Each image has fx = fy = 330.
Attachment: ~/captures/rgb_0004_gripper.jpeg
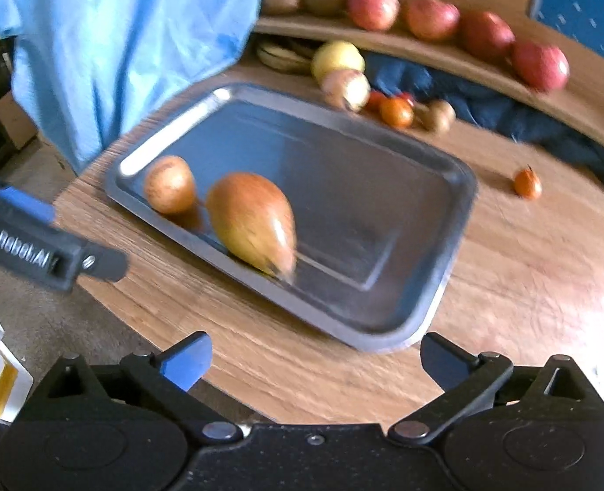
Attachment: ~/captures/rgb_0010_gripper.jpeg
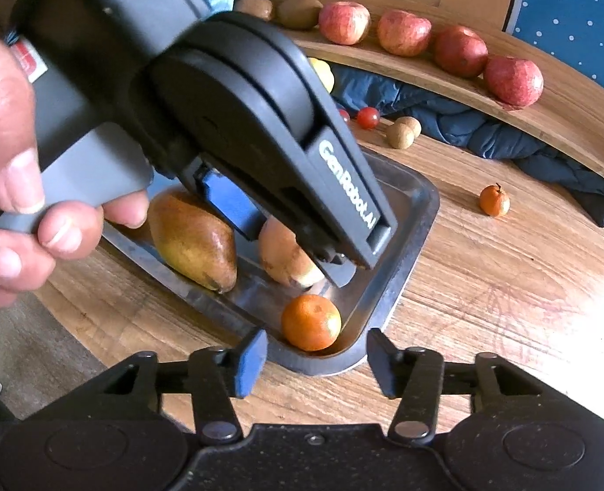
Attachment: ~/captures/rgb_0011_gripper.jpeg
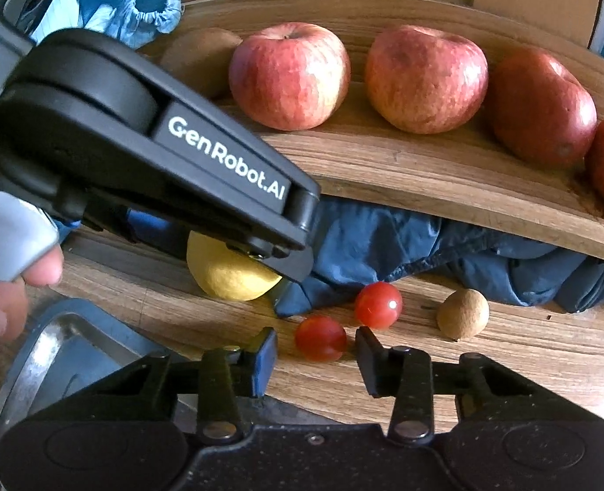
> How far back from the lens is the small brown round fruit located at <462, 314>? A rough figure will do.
145 millimeters
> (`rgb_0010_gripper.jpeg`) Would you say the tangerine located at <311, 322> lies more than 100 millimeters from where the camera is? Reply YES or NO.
YES
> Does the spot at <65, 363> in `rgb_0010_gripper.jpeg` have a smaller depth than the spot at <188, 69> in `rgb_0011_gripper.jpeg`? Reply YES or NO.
NO
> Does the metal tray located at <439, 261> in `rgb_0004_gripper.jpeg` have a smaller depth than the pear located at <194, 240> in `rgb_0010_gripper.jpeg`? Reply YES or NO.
NO
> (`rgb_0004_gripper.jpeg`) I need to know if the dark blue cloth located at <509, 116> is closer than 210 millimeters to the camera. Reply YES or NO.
NO
